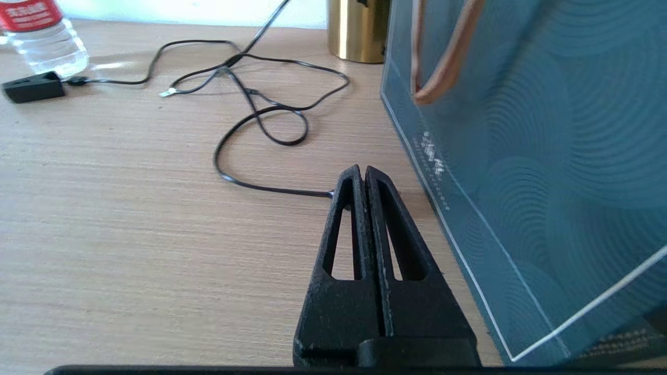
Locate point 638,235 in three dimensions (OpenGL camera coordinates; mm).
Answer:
(106, -16, -117)

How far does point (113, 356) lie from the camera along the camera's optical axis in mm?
214

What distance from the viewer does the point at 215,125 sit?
36.2 centimetres

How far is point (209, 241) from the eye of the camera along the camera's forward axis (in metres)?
0.269

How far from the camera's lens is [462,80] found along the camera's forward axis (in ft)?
0.680

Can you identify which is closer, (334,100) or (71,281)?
(71,281)

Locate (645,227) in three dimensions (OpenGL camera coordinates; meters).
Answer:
(0.106, -0.013, -0.114)

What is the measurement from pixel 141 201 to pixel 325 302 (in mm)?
278

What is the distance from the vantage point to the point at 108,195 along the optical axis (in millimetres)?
301

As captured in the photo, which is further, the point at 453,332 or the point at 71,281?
the point at 71,281

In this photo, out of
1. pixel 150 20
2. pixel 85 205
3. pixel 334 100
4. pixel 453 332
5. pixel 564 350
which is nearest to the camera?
pixel 453 332

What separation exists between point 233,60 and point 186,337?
0.354 meters

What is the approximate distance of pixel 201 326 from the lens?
22.6cm

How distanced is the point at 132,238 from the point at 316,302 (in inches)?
9.95

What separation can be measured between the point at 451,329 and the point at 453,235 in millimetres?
196

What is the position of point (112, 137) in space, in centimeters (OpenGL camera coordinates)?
(-23.8, 5.5, -35.5)

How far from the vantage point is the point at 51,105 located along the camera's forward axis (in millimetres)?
397

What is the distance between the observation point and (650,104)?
10.6cm

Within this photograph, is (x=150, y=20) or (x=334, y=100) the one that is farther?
(x=150, y=20)

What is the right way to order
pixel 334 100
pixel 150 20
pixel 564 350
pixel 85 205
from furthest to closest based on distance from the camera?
pixel 150 20
pixel 334 100
pixel 85 205
pixel 564 350

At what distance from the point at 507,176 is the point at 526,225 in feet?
0.091

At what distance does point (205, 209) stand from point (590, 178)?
26.6cm

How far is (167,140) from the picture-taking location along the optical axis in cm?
34.7
